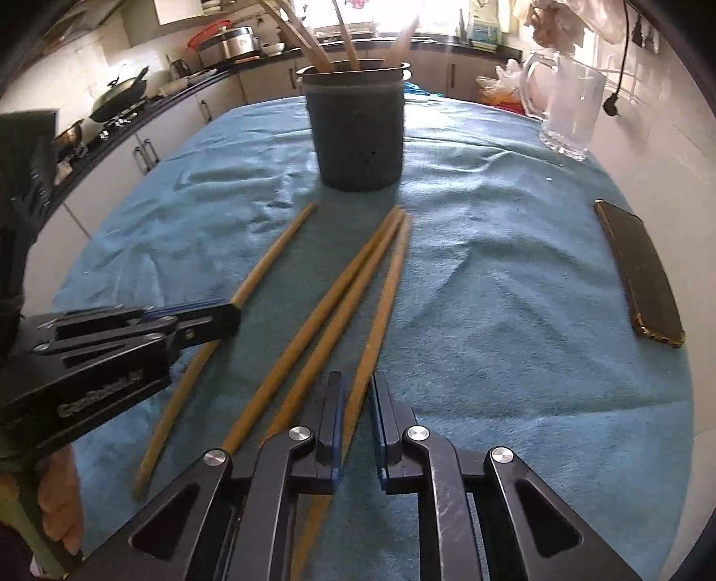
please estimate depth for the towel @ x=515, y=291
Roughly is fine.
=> 15 centimeters
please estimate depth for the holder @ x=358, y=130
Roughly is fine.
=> 16 centimeters
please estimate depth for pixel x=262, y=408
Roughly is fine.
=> 12 centimeters
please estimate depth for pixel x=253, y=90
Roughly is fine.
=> 109 centimeters
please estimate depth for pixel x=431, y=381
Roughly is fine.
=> 13 centimeters
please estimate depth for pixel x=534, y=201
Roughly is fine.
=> 19 centimeters
